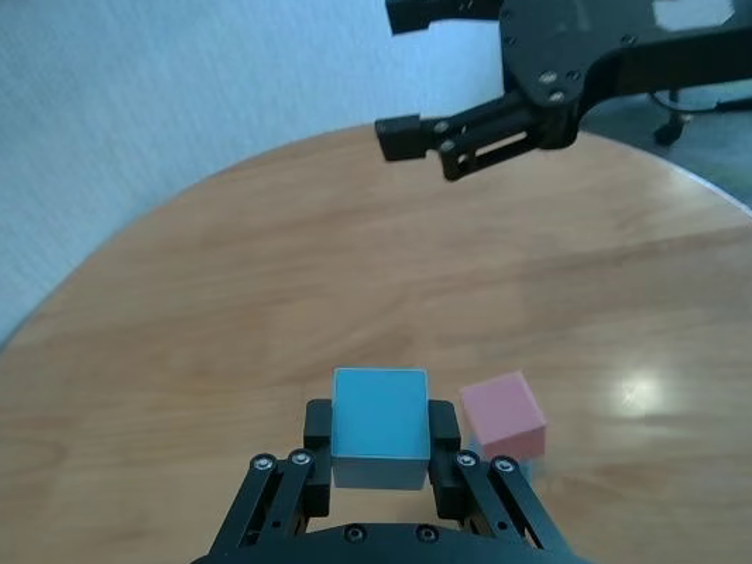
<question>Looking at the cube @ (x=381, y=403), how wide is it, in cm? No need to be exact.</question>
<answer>About 3 cm</answer>
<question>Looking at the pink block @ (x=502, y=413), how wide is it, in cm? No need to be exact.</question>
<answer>About 3 cm</answer>
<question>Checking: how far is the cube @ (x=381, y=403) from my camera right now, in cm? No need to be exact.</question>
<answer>About 17 cm</answer>
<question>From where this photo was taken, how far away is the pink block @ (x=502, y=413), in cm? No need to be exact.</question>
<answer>About 25 cm</answer>
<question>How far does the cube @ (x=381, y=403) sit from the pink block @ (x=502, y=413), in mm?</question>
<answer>About 101 mm</answer>
